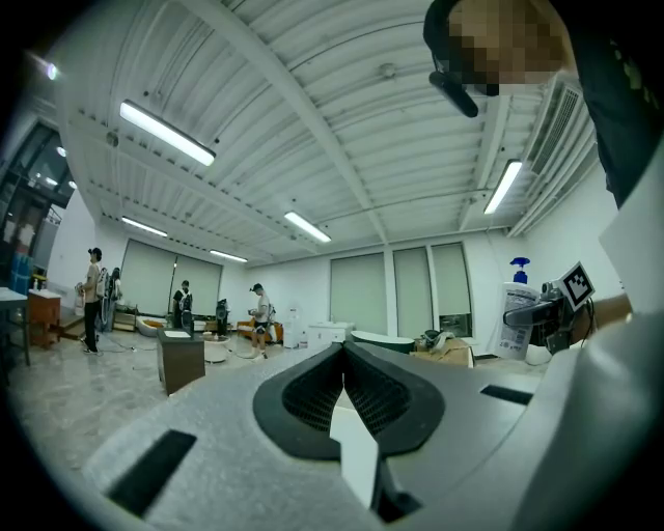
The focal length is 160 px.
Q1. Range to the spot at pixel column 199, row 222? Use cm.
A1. 285.6

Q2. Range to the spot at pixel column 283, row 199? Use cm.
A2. 238.7

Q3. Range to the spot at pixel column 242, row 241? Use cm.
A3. 397.0

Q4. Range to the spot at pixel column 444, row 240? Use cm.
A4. 314.0

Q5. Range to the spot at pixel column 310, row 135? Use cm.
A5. 135.0

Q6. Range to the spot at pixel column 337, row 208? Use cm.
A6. 265.3

